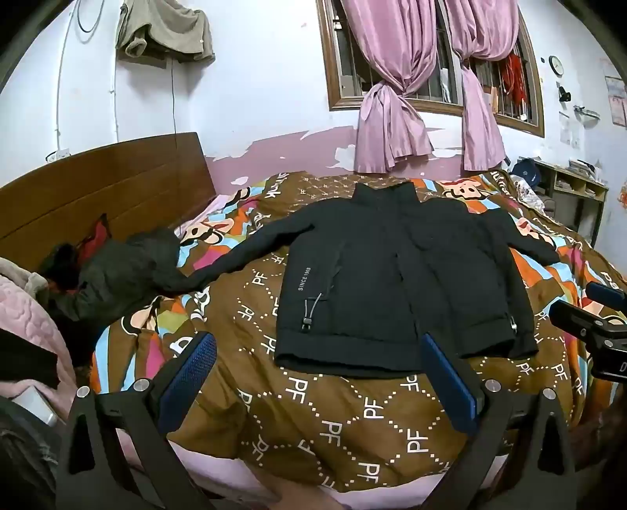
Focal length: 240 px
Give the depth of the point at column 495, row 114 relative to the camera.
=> approximately 107.8 centimetres
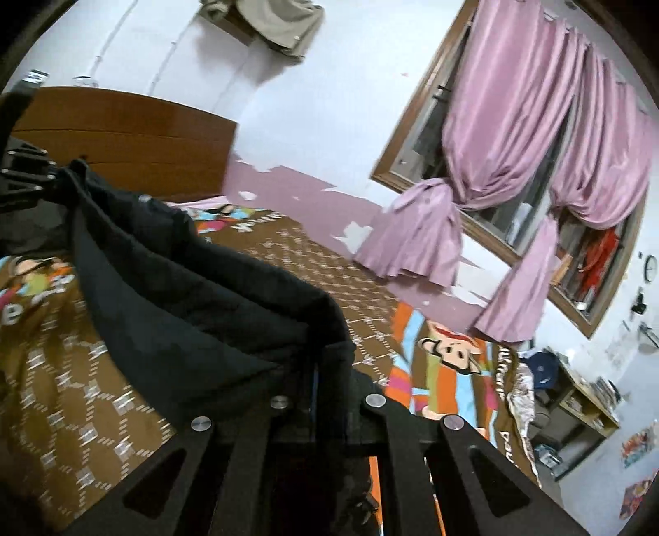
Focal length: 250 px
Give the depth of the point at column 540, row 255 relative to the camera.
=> approximately 95.1 centimetres
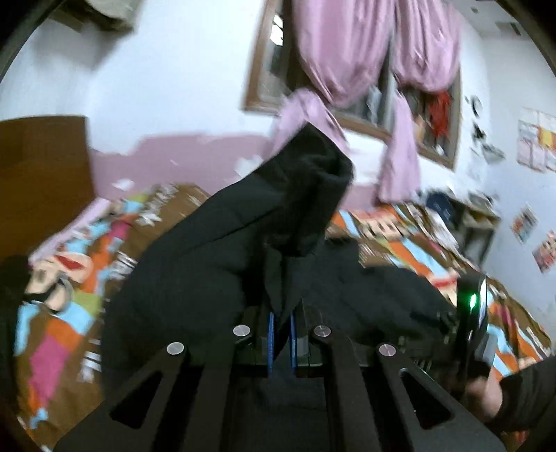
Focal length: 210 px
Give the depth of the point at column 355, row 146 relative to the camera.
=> approximately 110.1 centimetres
